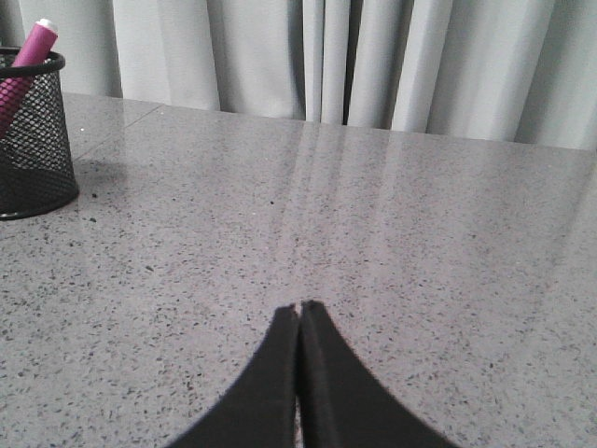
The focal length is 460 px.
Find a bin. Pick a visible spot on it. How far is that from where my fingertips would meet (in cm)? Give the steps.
Where the fingertips would meet: pixel (304, 338), depth ≈ 11.7 cm
Bin: pixel (33, 140), depth ≈ 29.8 cm
Ahead = object depth − fingertip depth = 29.8 − 11.7 = 18.1 cm
Right of the fingertips ≈ -17.5 cm
Down from the fingertips ≈ -8.0 cm
Distance = √(ahead² + right² + down²) = √(18.1² + (-17.5)² + (-8.0)²) = 26.4 cm
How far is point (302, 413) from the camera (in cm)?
8.9
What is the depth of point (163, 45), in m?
0.57
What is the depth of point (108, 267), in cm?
26.9
